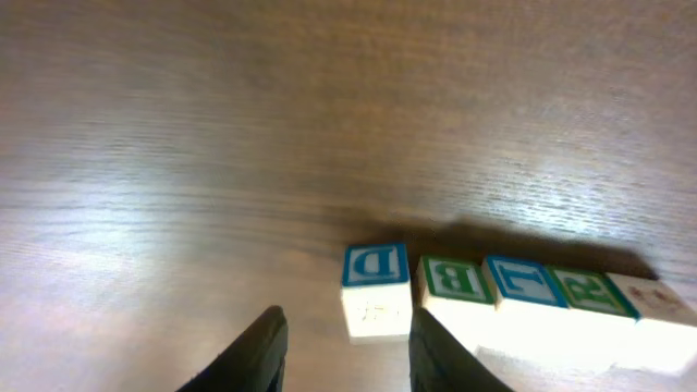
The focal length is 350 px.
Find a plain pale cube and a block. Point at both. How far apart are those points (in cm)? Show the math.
Plain pale cube: pixel (661, 347), depth ≈ 15.3 cm
Block: pixel (376, 284), depth ≈ 14.7 cm
Difference in the image plane ≈ 12.8 cm
Depth difference = 15.3 − 14.7 = 0.6 cm
Straight-line distance = √(difference in the image plane² + depth difference²) = √(12.8² + 0.6²) = 12.8 cm
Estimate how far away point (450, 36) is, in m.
0.129
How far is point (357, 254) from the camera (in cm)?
16.9
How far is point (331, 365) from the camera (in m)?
0.219
